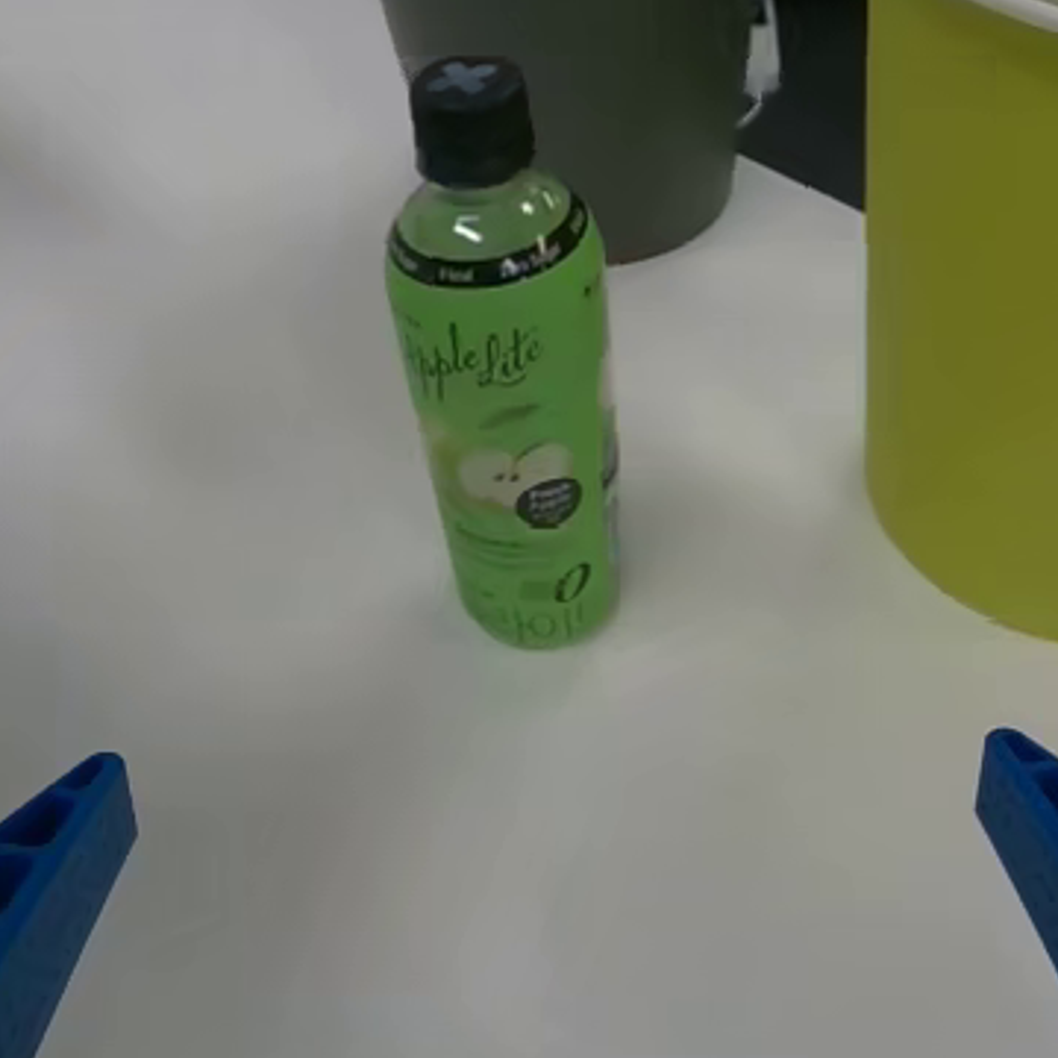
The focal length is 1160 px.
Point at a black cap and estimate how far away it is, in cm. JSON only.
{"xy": [468, 121], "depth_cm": 28.2}
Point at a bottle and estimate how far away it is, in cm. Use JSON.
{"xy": [498, 298], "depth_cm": 30.3}
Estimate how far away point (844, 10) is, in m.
2.291
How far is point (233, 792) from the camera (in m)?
0.384
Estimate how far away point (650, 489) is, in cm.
46.7
